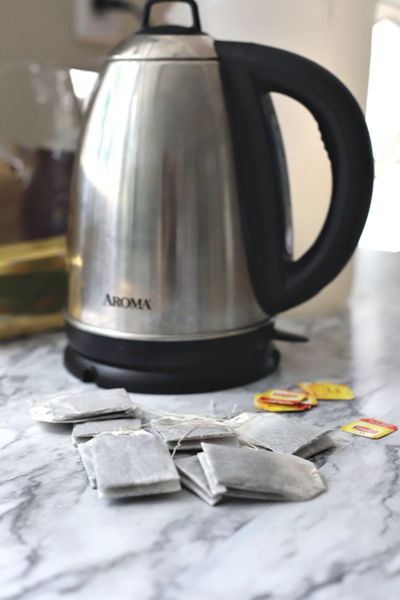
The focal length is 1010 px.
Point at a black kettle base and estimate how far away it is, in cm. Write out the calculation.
Location: (178, 374)
Edges: (66, 366), (278, 362)
Size in pixels = √((278 - 66)² + (366 - 362)²) = 212 px
Actual size ≈ 16.3 cm
Distance from the camera = focal length · actual size / size in pixels = 1010 · 16.3 / 212 = 77.7 cm
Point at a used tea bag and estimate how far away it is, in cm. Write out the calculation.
Location: (259, 473)
Edges: (201, 464), (323, 484)
Size in pixels = √((323 - 201)² + (484 - 464)²) = 124 px
Actual size ≈ 7.6 cm
Distance from the camera = focal length · actual size / size in pixels = 1010 · 7.6 / 124 = 61.9 cm
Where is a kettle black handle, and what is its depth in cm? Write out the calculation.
Location: (263, 177)
Edges: (277, 49), (309, 297)
Size in pixels = √((309 - 277)² + (297 - 49)²) = 250 px
Actual size ≈ 18.5 cm
Distance from the camera = focal length · actual size / size in pixels = 1010 · 18.5 / 250 = 74.7 cm
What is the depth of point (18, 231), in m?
0.94
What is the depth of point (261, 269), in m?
0.77
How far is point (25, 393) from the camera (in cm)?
77.6
